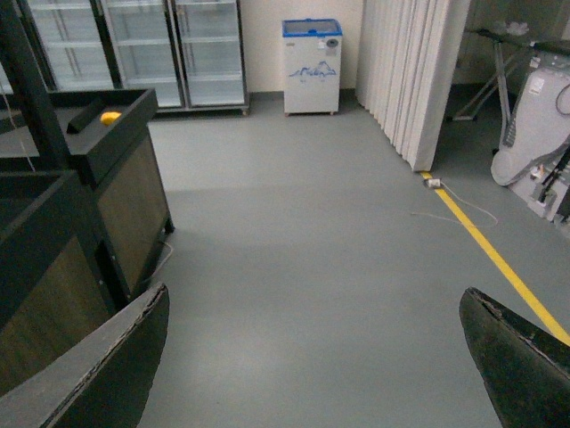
From the camera's viewpoint, is the surface at (x=496, y=392) closer in than the surface at (x=63, y=399)?
Nope.
The surface at (x=138, y=375) is how far from the camera?
Close to 0.082 metres.
How far from the camera would you say the surface at (x=149, y=373) is?
About 0.087 metres from the camera.
Give me the range from the camera to the surface at (x=541, y=409).
Depth: 0.073 metres.
Work out how far the surface at (x=508, y=333) is from the camera's viewpoint.
The surface at (x=508, y=333) sits about 0.080 metres away.
what is distance of the surface at (x=519, y=386) to the camera
I'd say 0.078 metres.
